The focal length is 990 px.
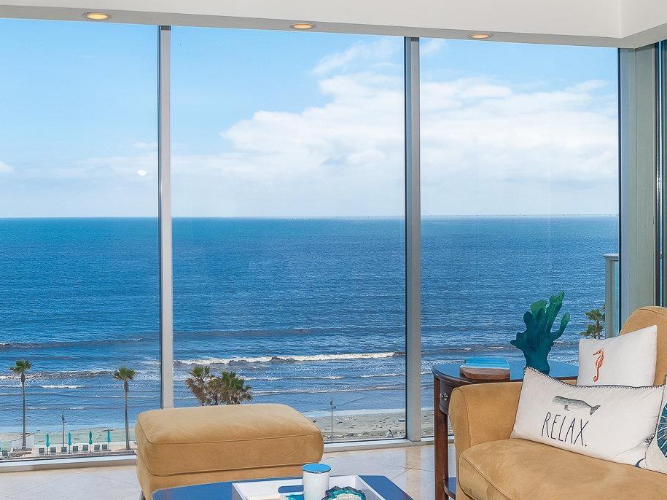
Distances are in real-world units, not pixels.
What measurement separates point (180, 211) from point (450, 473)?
2.00 metres

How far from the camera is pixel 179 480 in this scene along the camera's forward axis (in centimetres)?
386

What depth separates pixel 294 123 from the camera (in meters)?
5.61

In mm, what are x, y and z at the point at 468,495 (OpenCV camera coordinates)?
(489, 891, 3538)

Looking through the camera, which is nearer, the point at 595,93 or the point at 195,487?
the point at 195,487

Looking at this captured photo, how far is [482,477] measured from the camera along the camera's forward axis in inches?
131

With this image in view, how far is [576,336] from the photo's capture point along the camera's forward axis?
6013 millimetres

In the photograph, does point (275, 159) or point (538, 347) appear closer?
point (538, 347)

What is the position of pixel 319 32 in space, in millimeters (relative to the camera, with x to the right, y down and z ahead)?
(-65, -1131, 5252)

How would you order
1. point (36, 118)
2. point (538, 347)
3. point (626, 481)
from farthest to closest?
point (36, 118), point (538, 347), point (626, 481)

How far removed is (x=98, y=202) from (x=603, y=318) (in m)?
2.96

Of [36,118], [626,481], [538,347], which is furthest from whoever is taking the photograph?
[36,118]

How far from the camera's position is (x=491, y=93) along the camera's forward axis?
5747mm

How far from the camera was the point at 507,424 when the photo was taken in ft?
11.9

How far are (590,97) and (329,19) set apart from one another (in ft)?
6.08

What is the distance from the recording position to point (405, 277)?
5586 millimetres

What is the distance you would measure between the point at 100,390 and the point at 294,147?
171 centimetres

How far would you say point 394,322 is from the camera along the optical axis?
5.73 metres

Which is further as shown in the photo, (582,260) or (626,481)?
(582,260)

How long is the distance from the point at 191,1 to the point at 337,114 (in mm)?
1273

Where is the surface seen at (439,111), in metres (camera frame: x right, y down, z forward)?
(0.61, -0.79, 5.67)

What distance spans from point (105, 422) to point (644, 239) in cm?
316

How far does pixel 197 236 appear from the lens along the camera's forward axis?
549cm
